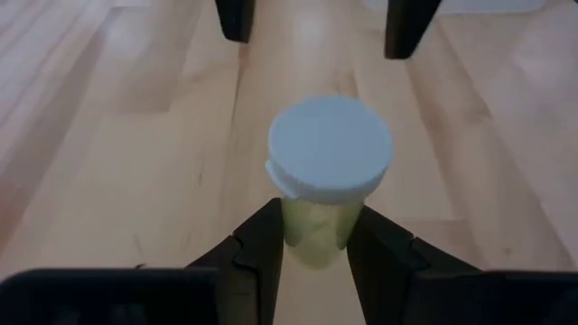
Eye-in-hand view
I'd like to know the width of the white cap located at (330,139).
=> 2.3 centimetres
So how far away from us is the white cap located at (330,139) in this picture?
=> 5.7 centimetres
